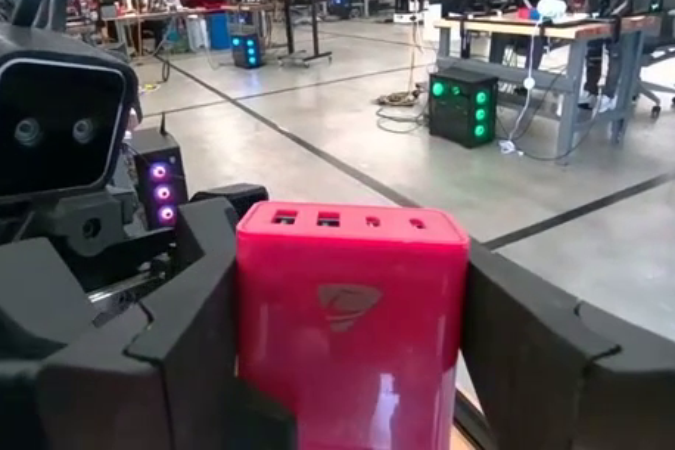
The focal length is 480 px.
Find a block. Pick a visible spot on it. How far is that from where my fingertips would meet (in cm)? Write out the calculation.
Where the fingertips would meet: at (351, 262), depth ≈ 10.9 cm
Block: at (350, 317), depth ≈ 9.1 cm
Forward = object depth - fingertip depth = 9.1 - 10.9 = -1.8 cm
Right of the fingertips ≈ -0.2 cm
Down from the fingertips ≈ 0.8 cm
Distance = sqrt(forward^2 + right^2 + down^2) = sqrt((-1.8)^2 + (-0.2)^2 + 0.8^2) = 2.0 cm
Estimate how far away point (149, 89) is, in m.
5.64
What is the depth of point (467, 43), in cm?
371.0
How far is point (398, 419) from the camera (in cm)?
9.4
